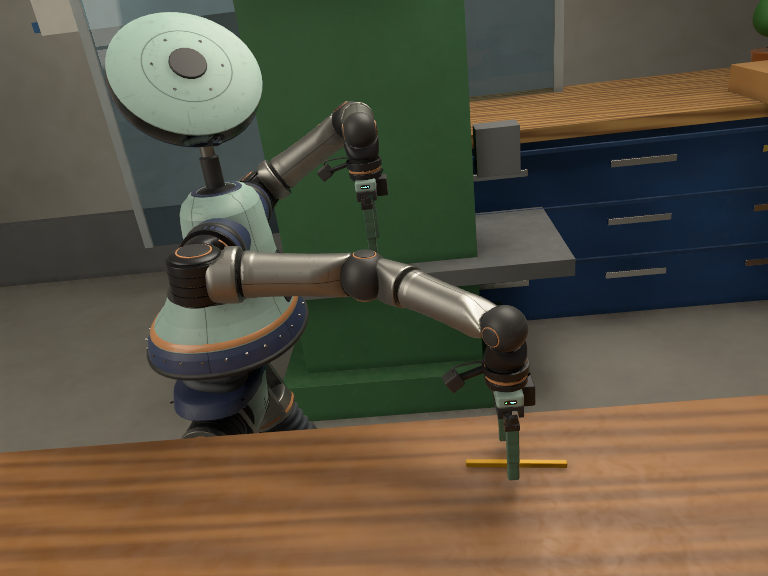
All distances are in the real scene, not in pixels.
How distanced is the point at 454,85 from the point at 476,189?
0.834 meters

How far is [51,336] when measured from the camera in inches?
143.80

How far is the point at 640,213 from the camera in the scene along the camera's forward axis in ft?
9.567

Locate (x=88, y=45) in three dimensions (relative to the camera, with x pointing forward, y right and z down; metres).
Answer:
(3.298, -1.586, -1.301)

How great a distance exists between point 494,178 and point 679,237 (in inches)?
39.24

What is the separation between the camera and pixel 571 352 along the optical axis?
2879mm

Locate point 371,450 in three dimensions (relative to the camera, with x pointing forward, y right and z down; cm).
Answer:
(106.5, -2.2, 28.2)

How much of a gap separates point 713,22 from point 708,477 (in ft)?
14.903

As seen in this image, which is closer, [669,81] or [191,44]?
[191,44]

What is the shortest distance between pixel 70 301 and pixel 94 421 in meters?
1.568

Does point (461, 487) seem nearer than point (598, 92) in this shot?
Yes

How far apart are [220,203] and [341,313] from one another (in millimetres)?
1351

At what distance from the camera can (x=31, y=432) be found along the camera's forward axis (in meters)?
2.797

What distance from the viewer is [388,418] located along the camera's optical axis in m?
2.593

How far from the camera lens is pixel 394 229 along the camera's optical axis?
2344 mm

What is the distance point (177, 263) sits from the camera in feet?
3.368

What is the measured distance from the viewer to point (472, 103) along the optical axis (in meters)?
3.338

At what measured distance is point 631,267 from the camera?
3040 millimetres

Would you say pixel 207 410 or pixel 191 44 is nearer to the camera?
pixel 191 44

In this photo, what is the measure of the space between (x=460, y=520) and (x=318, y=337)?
1.709 m

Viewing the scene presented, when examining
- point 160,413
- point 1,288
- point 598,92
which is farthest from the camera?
point 1,288

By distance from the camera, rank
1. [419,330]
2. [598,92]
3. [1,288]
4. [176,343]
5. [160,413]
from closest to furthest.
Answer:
1. [176,343]
2. [419,330]
3. [160,413]
4. [598,92]
5. [1,288]

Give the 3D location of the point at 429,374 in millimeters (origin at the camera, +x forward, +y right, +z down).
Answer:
(2534, 188, 357)
